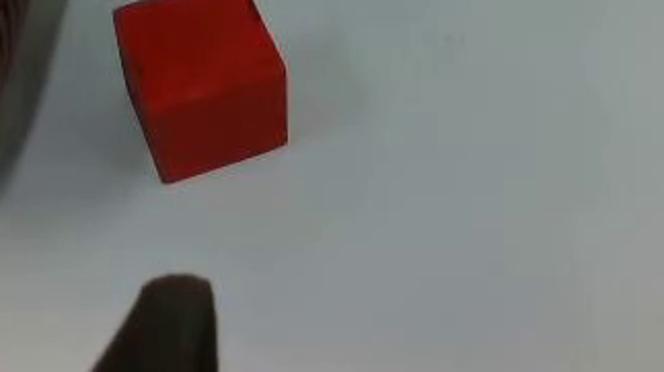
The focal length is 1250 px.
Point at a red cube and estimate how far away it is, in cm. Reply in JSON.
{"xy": [202, 64], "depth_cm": 43.1}
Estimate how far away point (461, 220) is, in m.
0.443
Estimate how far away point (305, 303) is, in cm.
42.5
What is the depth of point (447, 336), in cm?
41.5
